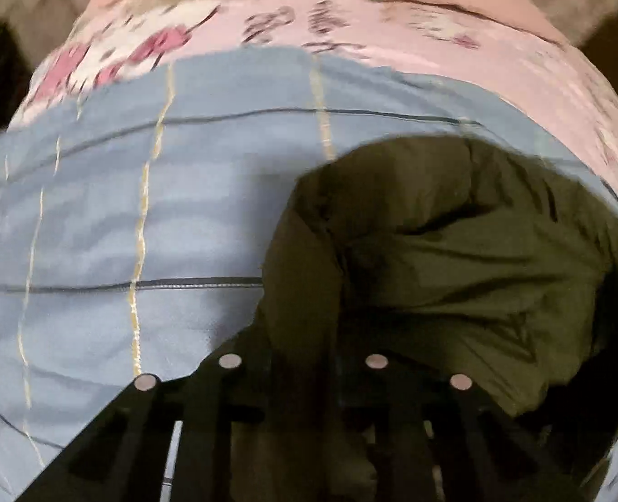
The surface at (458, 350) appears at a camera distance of 14 centimetres.
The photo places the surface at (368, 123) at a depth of 23 centimetres.
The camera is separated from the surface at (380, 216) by 14 centimetres.
